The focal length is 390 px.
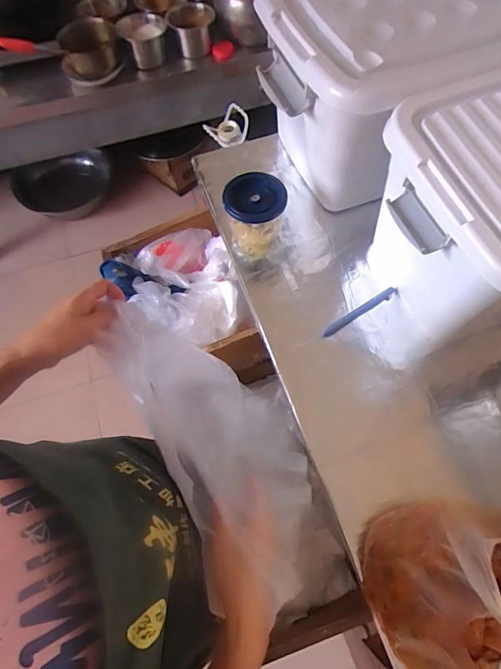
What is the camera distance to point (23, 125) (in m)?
1.327

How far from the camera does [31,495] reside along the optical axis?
0.894 feet

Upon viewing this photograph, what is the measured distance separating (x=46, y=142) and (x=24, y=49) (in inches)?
10.24

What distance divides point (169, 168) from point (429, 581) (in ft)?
5.552

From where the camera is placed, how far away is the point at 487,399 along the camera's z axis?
54.8 cm

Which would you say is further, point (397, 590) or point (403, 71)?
point (403, 71)

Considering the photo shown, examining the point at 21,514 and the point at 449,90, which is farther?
the point at 449,90

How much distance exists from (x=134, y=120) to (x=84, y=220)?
645 mm

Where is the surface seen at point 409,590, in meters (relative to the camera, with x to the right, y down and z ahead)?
(0.157, 0.252, 0.385)

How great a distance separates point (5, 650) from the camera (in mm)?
203

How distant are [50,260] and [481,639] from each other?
74.18 inches

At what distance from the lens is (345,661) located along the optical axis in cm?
108.1

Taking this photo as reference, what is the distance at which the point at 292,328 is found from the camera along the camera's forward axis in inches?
23.93

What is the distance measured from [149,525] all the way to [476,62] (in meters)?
0.653

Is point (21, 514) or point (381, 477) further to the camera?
point (381, 477)

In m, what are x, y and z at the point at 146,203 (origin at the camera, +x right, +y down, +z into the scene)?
(-0.476, -0.601, 1.822)

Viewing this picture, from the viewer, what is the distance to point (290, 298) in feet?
2.093

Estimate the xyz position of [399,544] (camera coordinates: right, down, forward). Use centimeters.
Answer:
(16.3, 22.9, 42.6)

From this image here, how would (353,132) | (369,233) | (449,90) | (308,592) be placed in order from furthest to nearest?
(369,233), (308,592), (353,132), (449,90)

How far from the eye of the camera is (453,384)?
23.73 inches

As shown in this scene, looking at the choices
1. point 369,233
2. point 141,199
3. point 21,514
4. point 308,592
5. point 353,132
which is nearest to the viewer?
point 21,514

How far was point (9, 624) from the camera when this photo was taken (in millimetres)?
211

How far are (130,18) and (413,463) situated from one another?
5.351 ft
